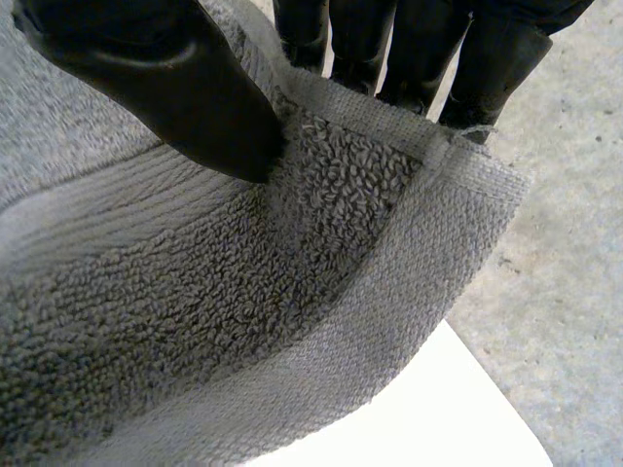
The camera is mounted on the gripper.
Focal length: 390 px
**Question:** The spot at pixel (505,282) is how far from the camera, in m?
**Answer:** 0.467

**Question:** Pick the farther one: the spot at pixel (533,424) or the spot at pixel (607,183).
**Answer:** spot at pixel (533,424)

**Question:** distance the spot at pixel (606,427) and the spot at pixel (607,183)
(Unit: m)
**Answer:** 0.280

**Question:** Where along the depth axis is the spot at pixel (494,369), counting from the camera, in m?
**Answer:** 0.486

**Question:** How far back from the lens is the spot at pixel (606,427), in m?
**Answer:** 0.437

